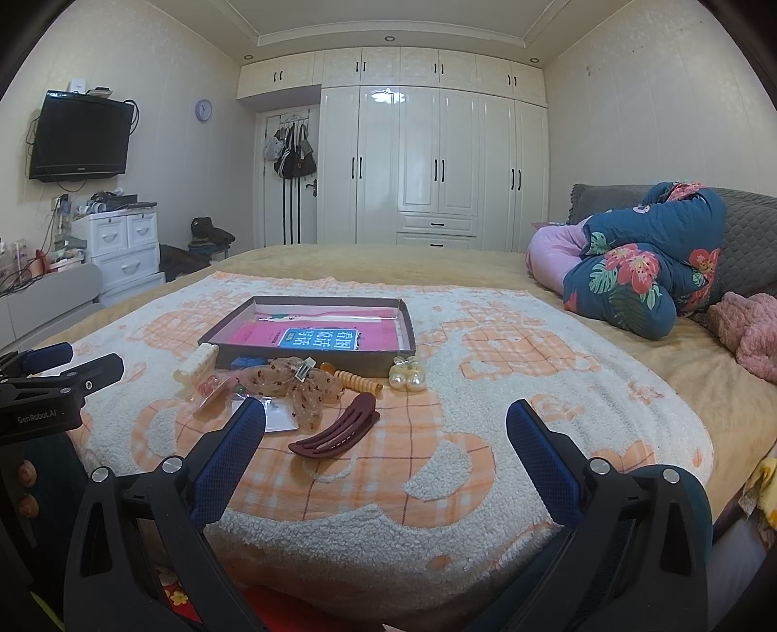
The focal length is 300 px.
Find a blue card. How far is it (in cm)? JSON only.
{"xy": [295, 339], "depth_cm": 46.4}
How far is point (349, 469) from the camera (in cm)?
22.0
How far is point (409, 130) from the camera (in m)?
2.490
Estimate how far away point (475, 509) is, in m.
0.188
